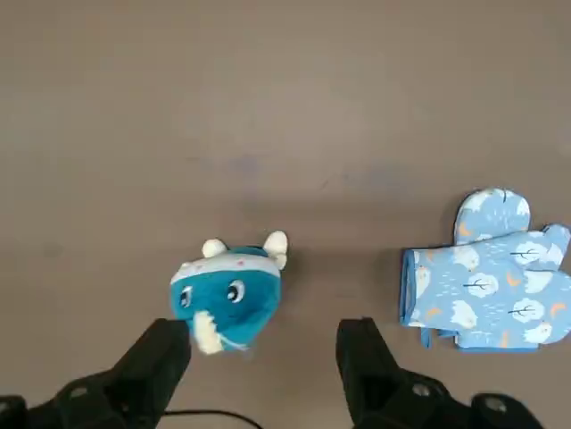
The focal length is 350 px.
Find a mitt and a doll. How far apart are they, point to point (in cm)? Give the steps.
Mitt: at (491, 273), depth: about 51.7 cm
Doll: at (228, 290), depth: about 38.8 cm
Difference across the image: about 37.3 cm
Depth difference = 51.7 - 38.8 = 12.9 cm
Total distance = sqrt(difference across the image^2 + depth difference^2) = sqrt(37.3^2 + 12.9^2) = 39.5 cm
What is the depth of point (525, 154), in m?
0.515
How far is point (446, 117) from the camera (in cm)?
51.2
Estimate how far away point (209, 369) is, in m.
0.601
